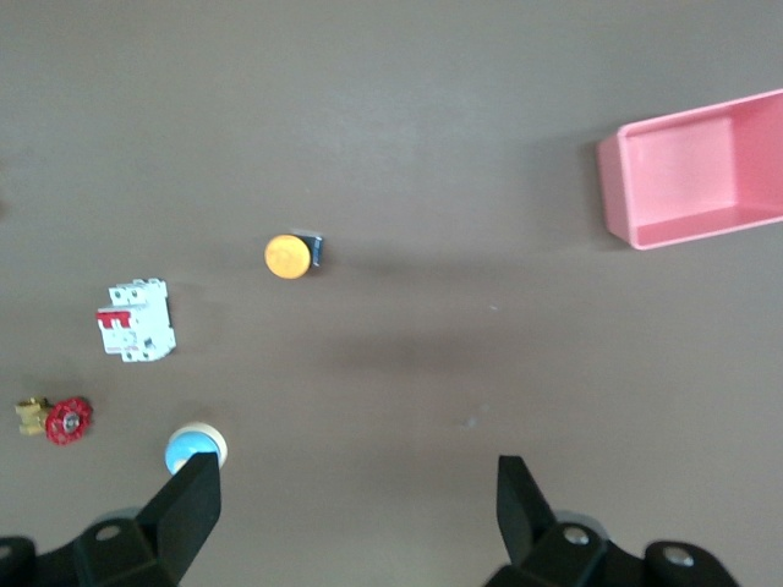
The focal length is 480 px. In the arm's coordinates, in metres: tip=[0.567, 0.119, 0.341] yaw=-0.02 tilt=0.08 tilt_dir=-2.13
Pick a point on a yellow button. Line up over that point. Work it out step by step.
Yellow button: pixel (286, 256)
Where the gripper would land: (394, 291)
Error right in the picture ≈ -0.093 m
Error up in the picture ≈ 0.047 m
Picture right, in the arm's axes = (cos(yaw), sin(yaw)) = (cos(-0.02), sin(-0.02)) = (1.000, -0.020)
Picture up, in the arm's axes = (-sin(yaw), cos(yaw)) = (0.020, 1.000)
Move = error right × picture right + error up × picture up = -0.093 × (1.000, -0.020) + 0.047 × (0.020, 1.000) = (-0.092, 0.049) m
Target = tip + move = (0.567, 0.119) + (-0.092, 0.049) = (0.475, 0.168) m
Length of the move = √((-0.092)² + 0.049²) = 0.104 m
Lined up to begin with (within 0.02 m)? 0.104 ≥ 0.02, so no
